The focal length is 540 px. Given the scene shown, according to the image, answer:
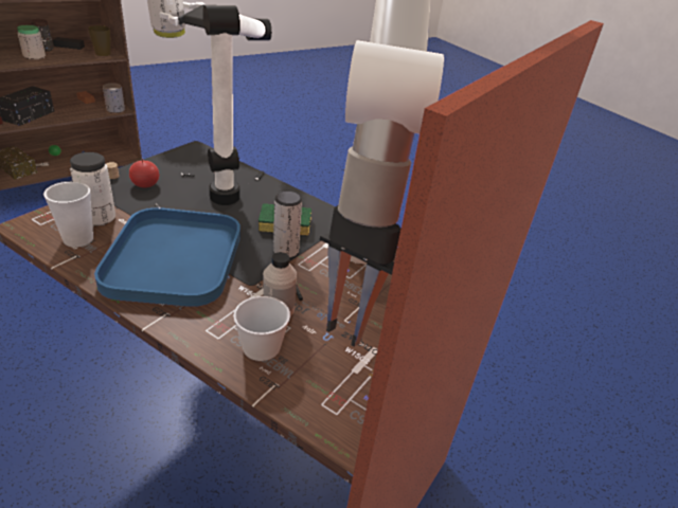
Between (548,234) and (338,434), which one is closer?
(338,434)

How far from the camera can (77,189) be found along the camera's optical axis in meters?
1.098

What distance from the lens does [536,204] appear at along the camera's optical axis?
37.78 inches

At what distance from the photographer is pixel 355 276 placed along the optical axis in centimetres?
111.2

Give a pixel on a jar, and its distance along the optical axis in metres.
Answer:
(163, 23), 1.468 metres

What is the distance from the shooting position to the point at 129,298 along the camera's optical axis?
99.2 centimetres

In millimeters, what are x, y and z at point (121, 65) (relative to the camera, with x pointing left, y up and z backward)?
(936, 816, -2408)

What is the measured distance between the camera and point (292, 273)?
0.956m

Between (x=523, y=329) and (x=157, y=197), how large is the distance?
52.06 inches

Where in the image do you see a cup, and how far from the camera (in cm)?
(71, 213), 105.3 cm

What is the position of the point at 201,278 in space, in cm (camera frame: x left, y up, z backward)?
(26.1, -4.8, -105.7)

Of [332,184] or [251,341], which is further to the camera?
[332,184]

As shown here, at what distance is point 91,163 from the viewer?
1.094 metres

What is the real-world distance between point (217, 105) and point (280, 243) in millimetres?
314

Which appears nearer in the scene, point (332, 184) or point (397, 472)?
point (397, 472)

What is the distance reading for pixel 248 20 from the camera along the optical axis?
3.976ft

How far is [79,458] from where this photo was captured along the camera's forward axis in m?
1.398

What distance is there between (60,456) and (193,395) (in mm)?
344

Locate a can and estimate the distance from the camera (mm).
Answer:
(287, 222), 1080 mm

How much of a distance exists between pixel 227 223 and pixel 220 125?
209mm
